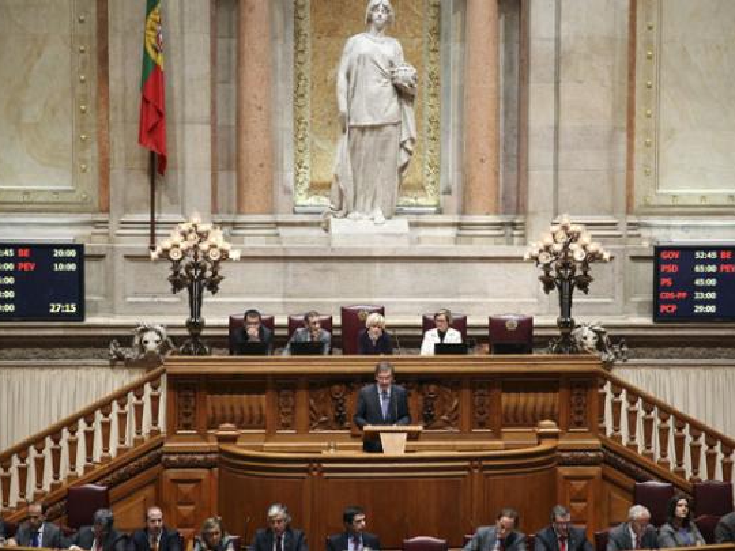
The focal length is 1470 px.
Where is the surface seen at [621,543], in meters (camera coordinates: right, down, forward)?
(1.91, 2.02, 11.08)

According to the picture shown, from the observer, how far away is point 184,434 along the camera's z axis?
12.5 meters

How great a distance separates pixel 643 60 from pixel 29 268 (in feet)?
23.4

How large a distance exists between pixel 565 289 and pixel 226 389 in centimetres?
339

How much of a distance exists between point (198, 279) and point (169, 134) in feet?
8.80

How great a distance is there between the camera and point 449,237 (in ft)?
54.7

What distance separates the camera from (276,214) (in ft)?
54.8

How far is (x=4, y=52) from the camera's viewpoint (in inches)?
642

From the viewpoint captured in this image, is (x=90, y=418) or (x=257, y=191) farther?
(x=257, y=191)

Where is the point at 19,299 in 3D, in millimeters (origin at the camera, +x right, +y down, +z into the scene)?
(-3595, 253, 15272)

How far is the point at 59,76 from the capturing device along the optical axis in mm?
16379

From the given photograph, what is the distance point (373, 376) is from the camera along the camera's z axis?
12.6m

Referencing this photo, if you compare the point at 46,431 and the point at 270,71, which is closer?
the point at 46,431

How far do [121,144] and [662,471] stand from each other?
266 inches

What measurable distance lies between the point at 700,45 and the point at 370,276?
4.65m

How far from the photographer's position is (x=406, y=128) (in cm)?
1593

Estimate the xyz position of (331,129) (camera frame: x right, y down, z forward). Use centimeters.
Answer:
(-41, -168, 1696)

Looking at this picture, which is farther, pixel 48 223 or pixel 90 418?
pixel 48 223

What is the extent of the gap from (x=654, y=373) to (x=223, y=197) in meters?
5.17

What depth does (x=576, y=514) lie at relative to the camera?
12.5 m

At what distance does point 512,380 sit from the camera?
1271 cm
